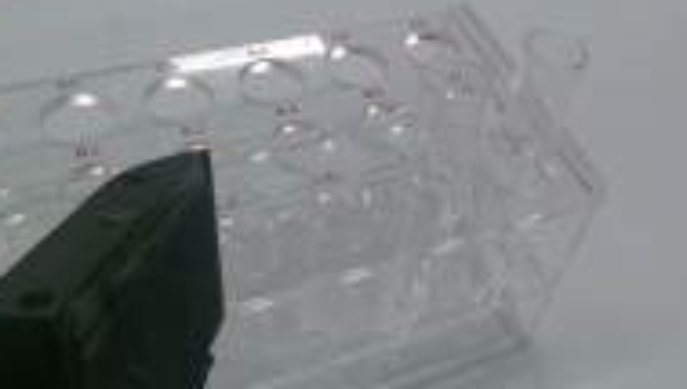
What is the Euclidean distance between the spot at (143, 114) and the spot at (394, 285)? Answer in m.
0.075
How far does the spot at (568, 289) lie from the point of view of this shot? Answer in m.
0.259
I want to know how far the spot at (92, 249) is from the camera. Answer in m.
0.075
Please report the distance between the lens and the spot at (605, 241). Answer in m.
0.274
Depth of the spot at (394, 285) from the viewer? Answer in m.
0.203
The spot at (99, 238) — depth? Answer in m.
0.077
i need the depth for the spot at (143, 114)
Answer in m.
0.197
